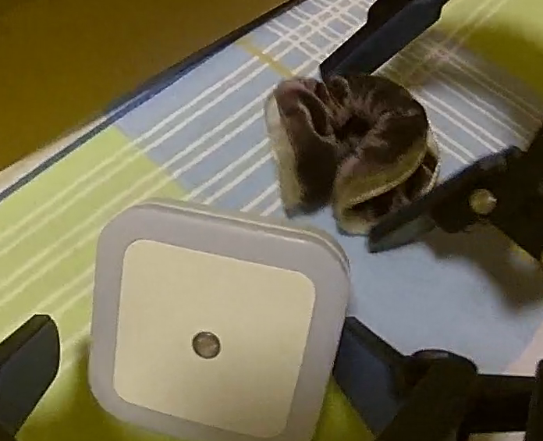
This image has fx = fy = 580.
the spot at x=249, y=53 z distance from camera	9.7 in
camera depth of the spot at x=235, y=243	5.4 in
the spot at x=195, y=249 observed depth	5.4 in
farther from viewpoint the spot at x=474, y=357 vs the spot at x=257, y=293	The spot at x=474, y=357
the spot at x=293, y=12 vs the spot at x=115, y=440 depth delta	3.8 in
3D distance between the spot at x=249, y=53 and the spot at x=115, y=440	6.6 in
